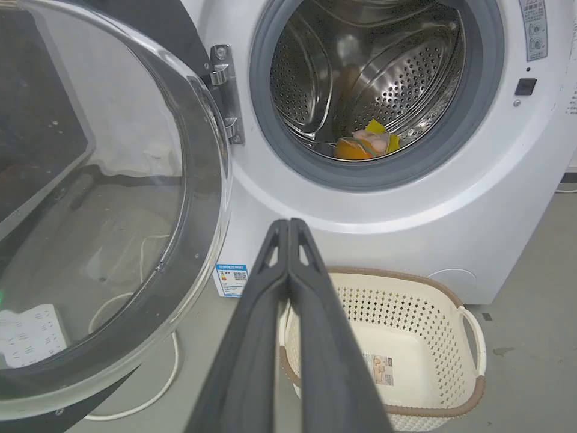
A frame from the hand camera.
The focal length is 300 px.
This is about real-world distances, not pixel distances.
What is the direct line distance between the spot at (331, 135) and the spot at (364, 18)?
29.4 cm
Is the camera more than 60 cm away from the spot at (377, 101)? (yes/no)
Yes
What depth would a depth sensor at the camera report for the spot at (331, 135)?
83.4 cm
